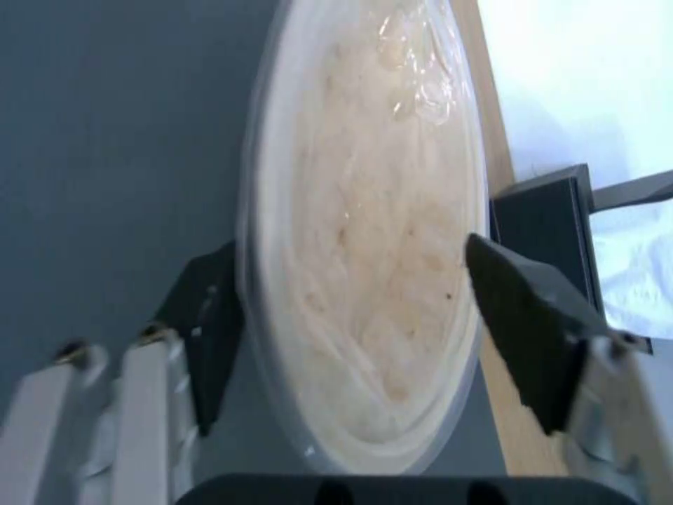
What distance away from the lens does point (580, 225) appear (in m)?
0.35

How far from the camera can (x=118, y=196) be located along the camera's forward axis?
0.13 m

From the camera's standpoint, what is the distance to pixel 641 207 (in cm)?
37.7

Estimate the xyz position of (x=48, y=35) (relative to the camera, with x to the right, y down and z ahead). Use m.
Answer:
(-0.101, -0.058, 0.120)

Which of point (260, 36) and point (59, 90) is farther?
point (260, 36)

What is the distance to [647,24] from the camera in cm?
40.5

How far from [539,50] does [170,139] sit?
1.687 ft

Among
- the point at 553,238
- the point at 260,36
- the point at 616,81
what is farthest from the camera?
the point at 616,81

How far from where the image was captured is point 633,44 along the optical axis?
41.6cm

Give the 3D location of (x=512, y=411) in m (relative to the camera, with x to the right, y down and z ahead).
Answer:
(0.206, 0.136, 0.392)

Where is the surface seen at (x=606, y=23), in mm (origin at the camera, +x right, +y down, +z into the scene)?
(342, -219, 425)

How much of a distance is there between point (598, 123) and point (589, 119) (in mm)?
11

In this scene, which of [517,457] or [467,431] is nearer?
[467,431]

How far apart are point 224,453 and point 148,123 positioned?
110mm

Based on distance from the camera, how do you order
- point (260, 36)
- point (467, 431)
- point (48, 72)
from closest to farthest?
1. point (48, 72)
2. point (260, 36)
3. point (467, 431)

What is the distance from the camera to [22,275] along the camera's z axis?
0.11 meters

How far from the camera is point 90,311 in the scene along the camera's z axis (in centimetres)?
12.0

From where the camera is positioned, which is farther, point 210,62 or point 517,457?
point 517,457

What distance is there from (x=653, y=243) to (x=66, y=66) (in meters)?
0.52

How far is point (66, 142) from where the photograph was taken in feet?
0.39

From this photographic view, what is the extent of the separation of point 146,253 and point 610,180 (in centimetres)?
56.8

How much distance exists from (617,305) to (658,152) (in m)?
0.16

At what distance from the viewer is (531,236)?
0.38 metres
